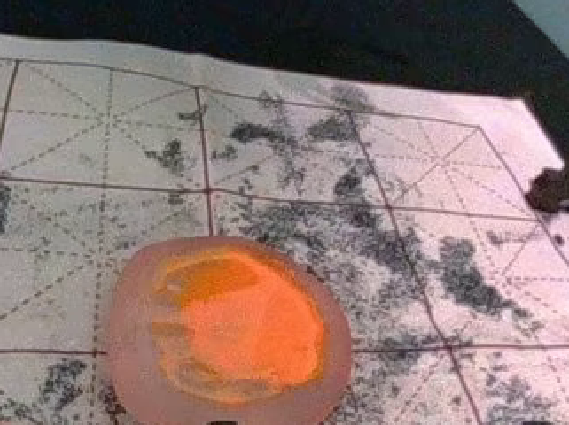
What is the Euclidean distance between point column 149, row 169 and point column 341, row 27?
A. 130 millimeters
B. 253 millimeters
B. 253 millimeters
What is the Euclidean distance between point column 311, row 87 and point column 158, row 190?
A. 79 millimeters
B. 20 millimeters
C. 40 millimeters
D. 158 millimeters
D. 158 millimeters
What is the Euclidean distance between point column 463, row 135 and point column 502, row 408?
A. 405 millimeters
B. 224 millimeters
B. 224 millimeters
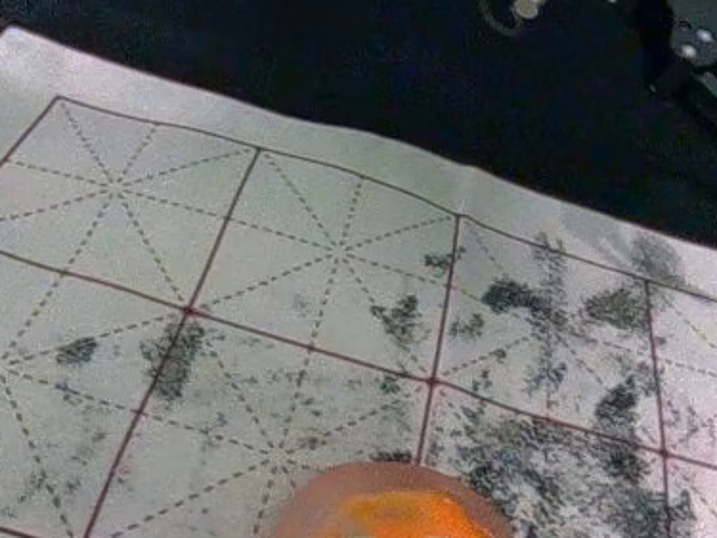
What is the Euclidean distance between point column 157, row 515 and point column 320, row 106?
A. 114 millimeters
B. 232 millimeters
B. 232 millimeters
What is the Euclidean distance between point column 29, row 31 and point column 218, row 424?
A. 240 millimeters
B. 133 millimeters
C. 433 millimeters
A. 240 millimeters
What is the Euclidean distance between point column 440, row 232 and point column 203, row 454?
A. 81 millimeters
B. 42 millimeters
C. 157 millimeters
C. 157 millimeters
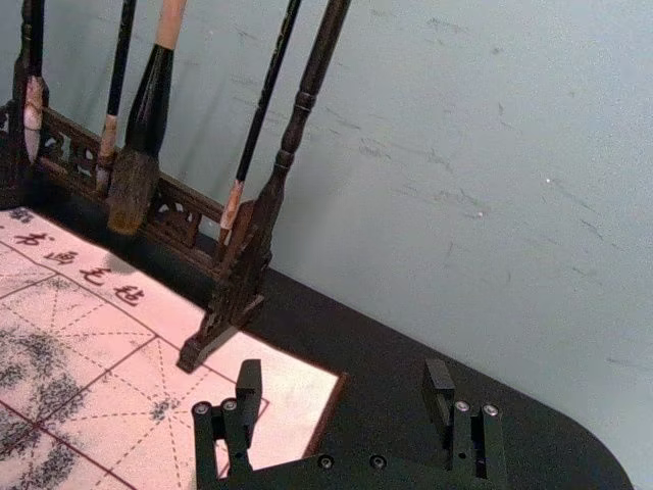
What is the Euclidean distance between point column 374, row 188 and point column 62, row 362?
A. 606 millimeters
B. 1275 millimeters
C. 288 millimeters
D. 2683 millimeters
C. 288 millimeters
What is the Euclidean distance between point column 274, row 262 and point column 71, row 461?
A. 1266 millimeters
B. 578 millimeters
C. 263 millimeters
C. 263 millimeters
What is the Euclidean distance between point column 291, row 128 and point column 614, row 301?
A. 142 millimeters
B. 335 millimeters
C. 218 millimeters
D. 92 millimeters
B. 335 millimeters
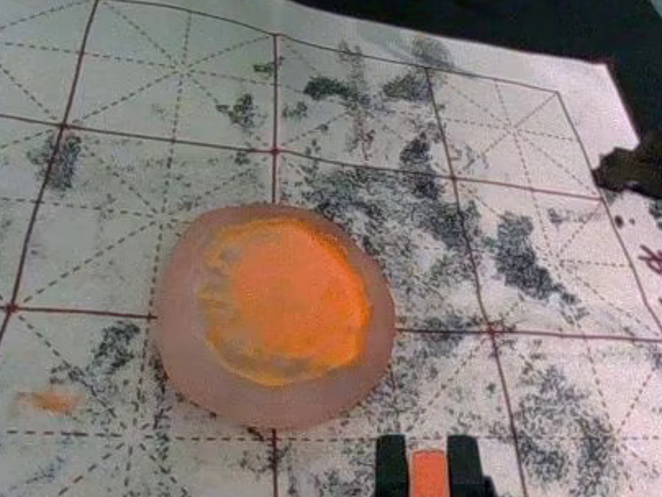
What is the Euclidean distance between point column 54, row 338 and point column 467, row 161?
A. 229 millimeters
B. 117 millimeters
A. 229 millimeters
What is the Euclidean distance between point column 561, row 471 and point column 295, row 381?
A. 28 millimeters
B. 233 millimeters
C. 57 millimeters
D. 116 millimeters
D. 116 millimeters
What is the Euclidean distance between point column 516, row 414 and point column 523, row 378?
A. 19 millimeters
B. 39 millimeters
A. 19 millimeters
